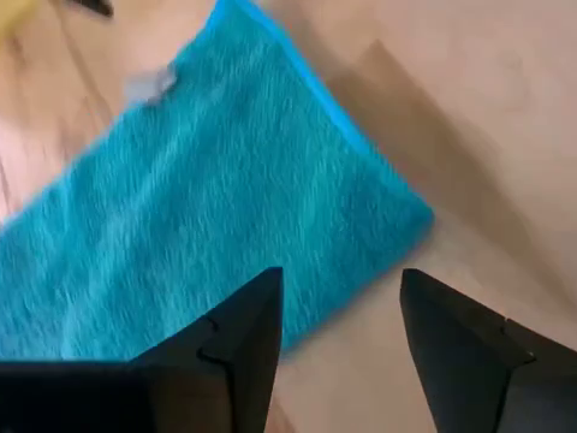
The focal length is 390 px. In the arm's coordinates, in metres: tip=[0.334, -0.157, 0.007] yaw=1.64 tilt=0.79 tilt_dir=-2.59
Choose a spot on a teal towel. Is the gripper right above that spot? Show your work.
Teal towel: at (235, 182)
Going straight down, the gripper lands at: (383, 301)
Offset right in the image ≈ -0.064 m
Offset up in the image ≈ 0.057 m
Image right, in the arm's axes = (cos(yaw), sin(yaw)) = (cos(1.64), sin(1.64)) = (-0.069, 0.998)
Image up, in the arm's axes = (-sin(yaw), cos(yaw)) = (-0.998, -0.069)
Move = offset right * image right + offset up * image up = -0.064 * (-0.069, 0.998) + 0.057 * (-0.998, -0.069) = (-0.052, -0.068) m
Target = tip + move = (0.334, -0.157) + (-0.052, -0.068) = (0.282, -0.225) m
Distance to move = sqrt((-0.052)^2 + (-0.068)^2) = 0.086 m
Lined up (within 0.02 m)? 0.086 >= 0.02, so no
